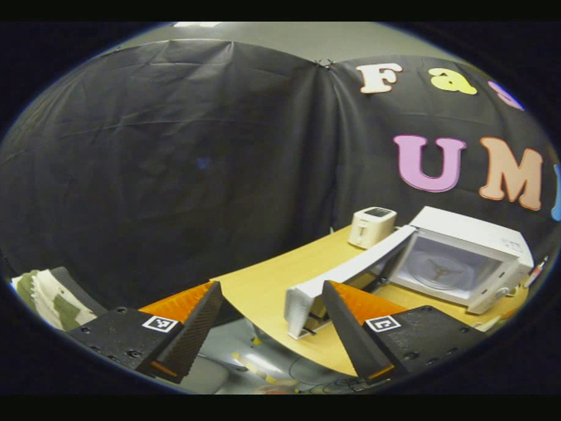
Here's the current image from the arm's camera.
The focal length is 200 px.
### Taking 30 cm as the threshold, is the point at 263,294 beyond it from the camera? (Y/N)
Y

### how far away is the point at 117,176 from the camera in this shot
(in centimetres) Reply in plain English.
Around 45.1 cm.

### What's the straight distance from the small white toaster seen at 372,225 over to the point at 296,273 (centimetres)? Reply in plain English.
approx 33.4 cm

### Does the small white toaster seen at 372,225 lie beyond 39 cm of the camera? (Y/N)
Y

